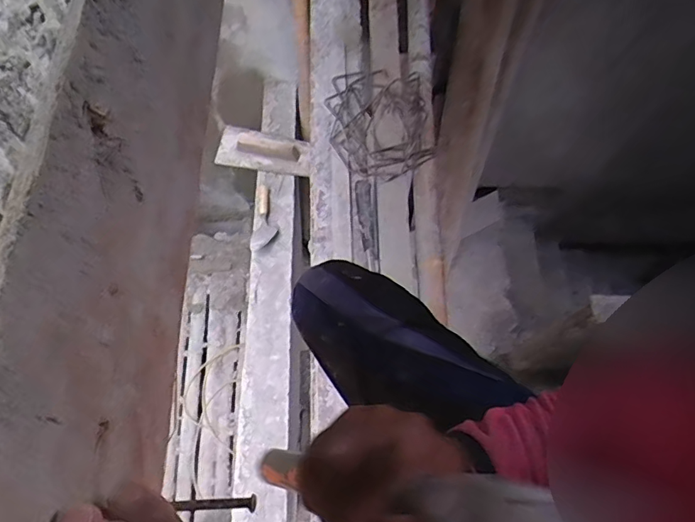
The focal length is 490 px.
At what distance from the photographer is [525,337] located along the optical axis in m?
2.36

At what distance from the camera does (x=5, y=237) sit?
0.449 feet

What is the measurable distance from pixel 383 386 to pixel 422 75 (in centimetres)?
94.6

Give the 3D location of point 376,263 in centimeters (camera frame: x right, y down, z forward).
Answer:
(6.0, 0.5, 103.8)

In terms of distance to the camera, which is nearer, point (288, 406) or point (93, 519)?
point (93, 519)

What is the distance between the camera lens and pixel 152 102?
24.4cm

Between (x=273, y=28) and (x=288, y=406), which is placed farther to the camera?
(x=273, y=28)

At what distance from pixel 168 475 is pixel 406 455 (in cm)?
205.1

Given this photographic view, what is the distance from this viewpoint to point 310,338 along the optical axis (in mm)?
561

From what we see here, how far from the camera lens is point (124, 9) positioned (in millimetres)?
208

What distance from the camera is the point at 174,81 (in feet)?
0.93

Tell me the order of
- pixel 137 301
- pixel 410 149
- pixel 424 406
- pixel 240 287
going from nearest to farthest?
pixel 137 301
pixel 424 406
pixel 410 149
pixel 240 287

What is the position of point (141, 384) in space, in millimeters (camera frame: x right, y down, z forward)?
(-101, 61, 242)

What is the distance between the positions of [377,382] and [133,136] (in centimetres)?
38.2

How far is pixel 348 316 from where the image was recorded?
53.0 cm

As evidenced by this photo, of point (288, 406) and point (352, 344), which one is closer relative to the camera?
point (352, 344)

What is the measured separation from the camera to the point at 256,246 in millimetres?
1567

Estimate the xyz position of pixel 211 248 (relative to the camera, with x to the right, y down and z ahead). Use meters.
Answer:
(-0.649, -0.061, 2.344)

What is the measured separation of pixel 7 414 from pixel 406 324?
423 mm

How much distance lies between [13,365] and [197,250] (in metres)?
2.31

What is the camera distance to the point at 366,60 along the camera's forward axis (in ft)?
3.97

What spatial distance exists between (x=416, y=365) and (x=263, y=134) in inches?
52.93

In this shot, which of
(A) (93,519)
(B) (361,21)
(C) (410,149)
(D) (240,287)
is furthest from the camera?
(D) (240,287)
